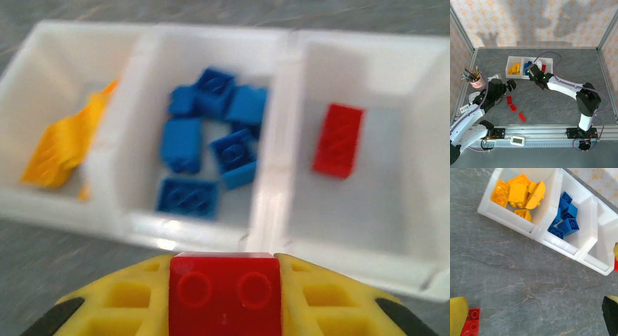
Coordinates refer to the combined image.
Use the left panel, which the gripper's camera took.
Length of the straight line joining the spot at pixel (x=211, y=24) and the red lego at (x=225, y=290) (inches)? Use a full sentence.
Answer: Going straight from the spot at pixel (x=211, y=24) to the red lego at (x=225, y=290) covers 13.9 inches.
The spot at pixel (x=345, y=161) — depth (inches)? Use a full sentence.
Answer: The spot at pixel (x=345, y=161) lies at roughly 9.1 inches from the camera.
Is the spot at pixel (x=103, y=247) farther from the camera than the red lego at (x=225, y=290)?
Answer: Yes.
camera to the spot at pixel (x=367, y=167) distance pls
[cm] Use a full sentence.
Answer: The estimated depth of the spot at pixel (x=367, y=167) from the camera is 24.8 centimetres.
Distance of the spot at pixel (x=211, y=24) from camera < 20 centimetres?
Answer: No.
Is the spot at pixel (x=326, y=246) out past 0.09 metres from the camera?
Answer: Yes.
